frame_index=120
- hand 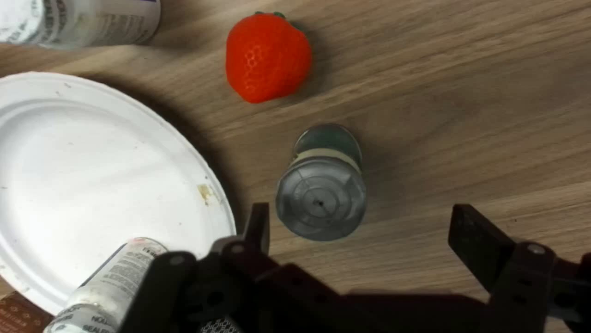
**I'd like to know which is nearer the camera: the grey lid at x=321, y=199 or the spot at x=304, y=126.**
The grey lid at x=321, y=199.

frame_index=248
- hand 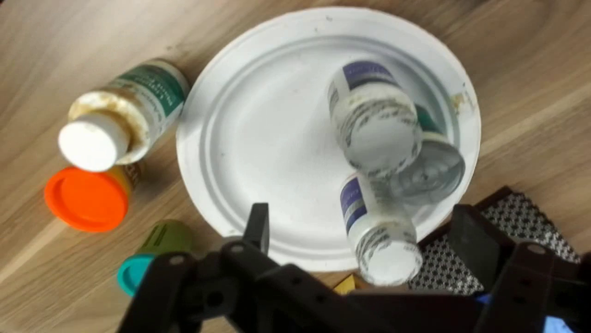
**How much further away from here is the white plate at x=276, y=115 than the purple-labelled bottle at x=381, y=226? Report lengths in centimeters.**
Roughly 3.7 centimeters.

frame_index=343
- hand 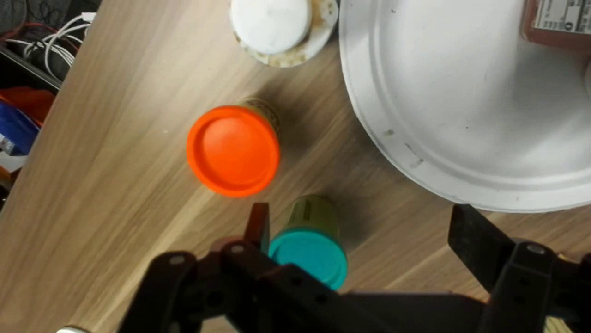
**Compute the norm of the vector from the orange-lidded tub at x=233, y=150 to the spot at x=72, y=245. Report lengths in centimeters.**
Roughly 21.9 centimeters.

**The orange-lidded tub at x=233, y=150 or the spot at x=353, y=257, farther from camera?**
The spot at x=353, y=257.

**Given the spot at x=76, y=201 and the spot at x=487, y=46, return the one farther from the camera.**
The spot at x=76, y=201.

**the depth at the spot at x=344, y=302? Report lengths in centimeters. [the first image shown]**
Roughly 8.3 centimeters.

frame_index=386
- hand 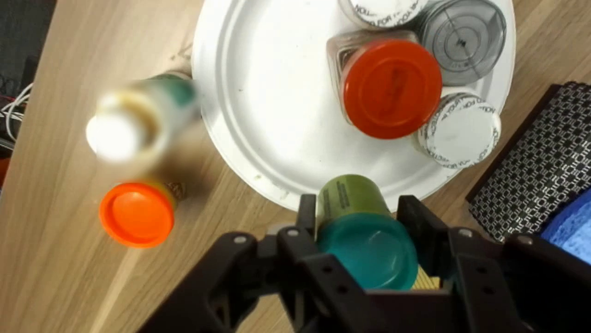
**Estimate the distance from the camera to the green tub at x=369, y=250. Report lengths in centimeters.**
Roughly 14.6 centimeters.

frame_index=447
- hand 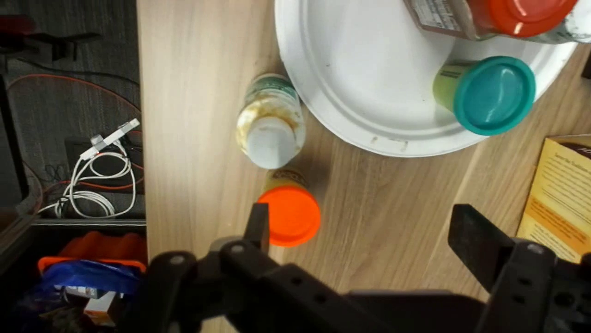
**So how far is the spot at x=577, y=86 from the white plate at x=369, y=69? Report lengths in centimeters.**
Roughly 17.6 centimeters.

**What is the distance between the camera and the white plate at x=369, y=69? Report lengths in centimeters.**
Roughly 25.9 centimeters.

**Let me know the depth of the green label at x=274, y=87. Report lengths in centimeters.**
Roughly 21.8 centimeters.

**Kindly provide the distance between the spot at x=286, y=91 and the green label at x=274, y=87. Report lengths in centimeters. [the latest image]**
Roughly 0.9 centimeters.

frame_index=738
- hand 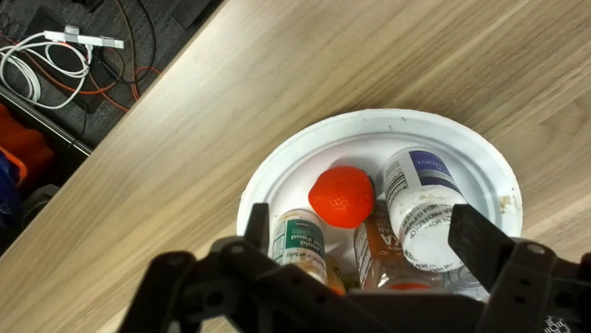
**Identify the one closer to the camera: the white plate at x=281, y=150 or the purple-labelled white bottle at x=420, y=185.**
The purple-labelled white bottle.

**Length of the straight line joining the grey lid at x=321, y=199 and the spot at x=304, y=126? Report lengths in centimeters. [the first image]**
Roughly 6.8 centimeters.

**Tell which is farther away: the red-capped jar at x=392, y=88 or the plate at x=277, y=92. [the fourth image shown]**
The plate.

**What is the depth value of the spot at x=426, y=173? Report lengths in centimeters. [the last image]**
Roughly 20.9 centimeters.

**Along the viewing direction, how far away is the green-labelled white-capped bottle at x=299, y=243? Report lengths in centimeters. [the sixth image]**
Roughly 24.0 centimeters.

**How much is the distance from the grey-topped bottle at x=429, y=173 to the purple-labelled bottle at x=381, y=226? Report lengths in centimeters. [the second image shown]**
Roughly 4.4 centimeters.

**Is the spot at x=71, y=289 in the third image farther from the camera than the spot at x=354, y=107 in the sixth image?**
Yep.

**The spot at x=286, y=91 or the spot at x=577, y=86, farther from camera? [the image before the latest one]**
The spot at x=577, y=86.

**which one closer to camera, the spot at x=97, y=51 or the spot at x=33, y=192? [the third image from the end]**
The spot at x=97, y=51.

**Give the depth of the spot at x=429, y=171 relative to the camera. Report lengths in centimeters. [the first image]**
Roughly 21.7 centimeters.

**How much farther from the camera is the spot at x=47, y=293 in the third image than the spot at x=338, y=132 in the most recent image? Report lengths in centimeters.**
10.5 centimeters.

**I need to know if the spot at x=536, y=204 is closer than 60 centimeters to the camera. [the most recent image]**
Yep.

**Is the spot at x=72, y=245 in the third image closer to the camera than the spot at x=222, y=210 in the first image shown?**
Nope.

